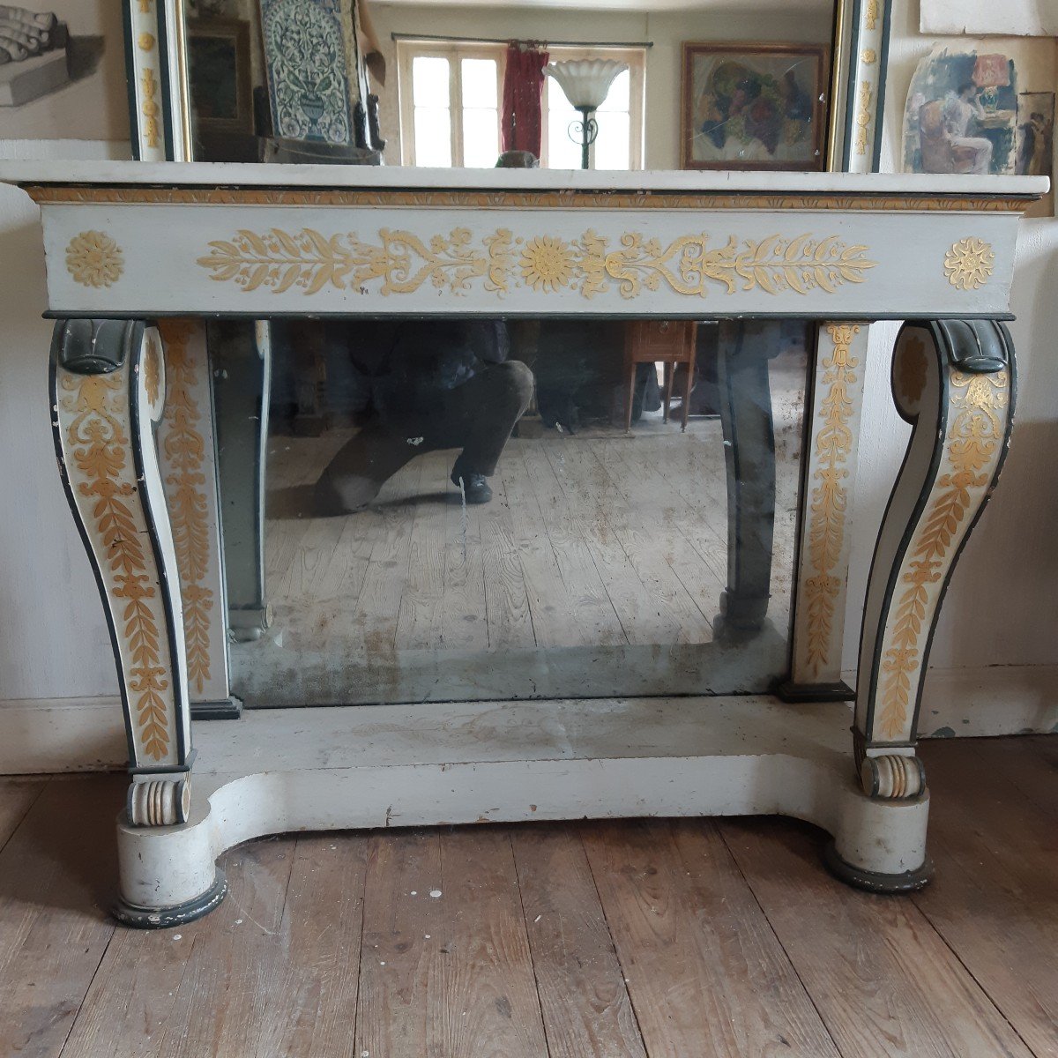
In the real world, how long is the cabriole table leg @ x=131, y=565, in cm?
about 71.6 centimetres

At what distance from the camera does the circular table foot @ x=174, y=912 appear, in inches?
about 78.5 inches

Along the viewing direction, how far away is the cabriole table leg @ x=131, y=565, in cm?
about 189.0 centimetres

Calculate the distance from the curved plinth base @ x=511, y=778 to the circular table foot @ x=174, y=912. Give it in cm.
about 47.7 centimetres

